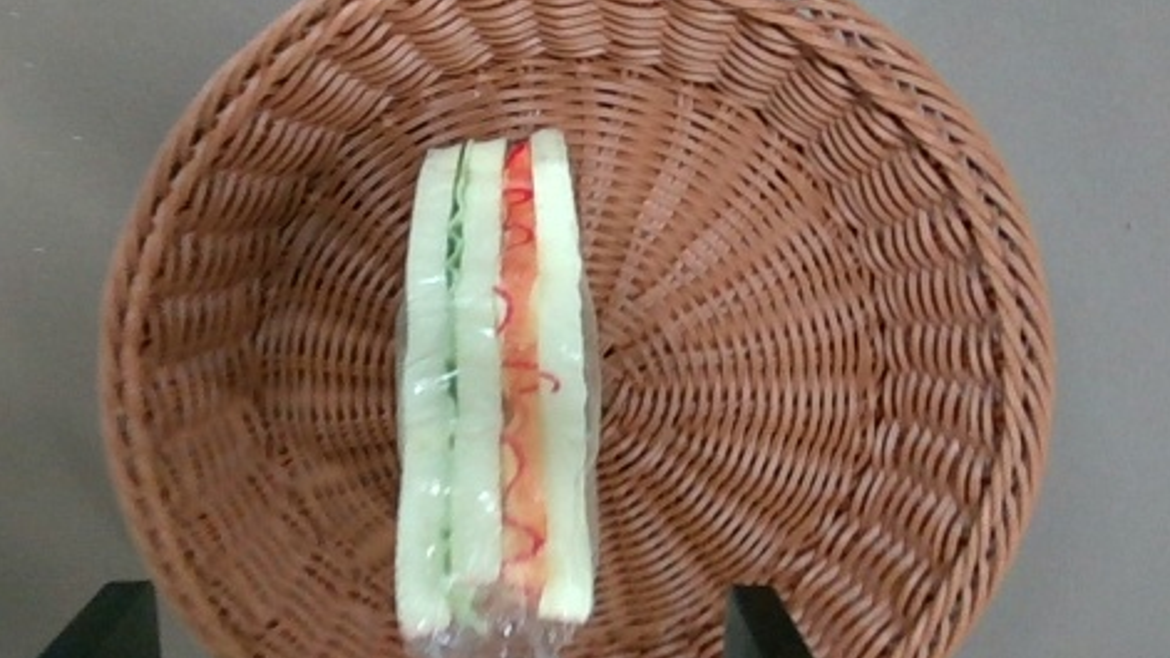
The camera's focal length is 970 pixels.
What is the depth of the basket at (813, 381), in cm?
30.1
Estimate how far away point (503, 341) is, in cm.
26.2
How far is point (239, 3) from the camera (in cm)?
32.7
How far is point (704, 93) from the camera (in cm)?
31.7
